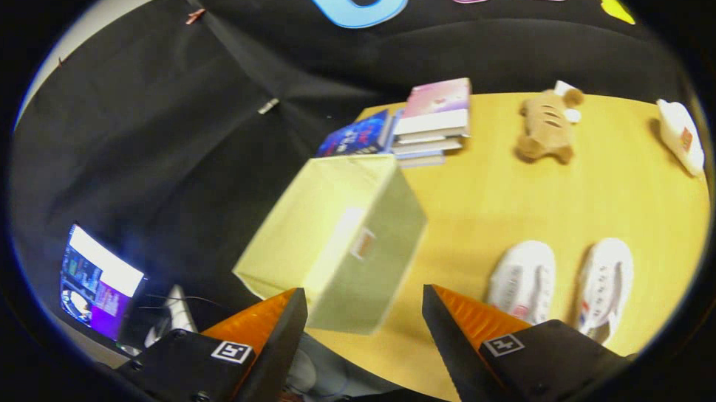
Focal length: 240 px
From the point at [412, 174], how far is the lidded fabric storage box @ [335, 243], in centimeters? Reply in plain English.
24.2 centimeters

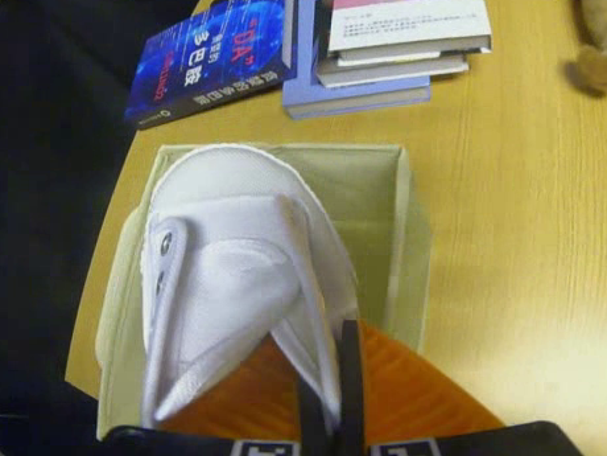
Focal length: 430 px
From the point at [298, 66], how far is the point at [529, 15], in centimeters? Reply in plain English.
29.8 centimeters

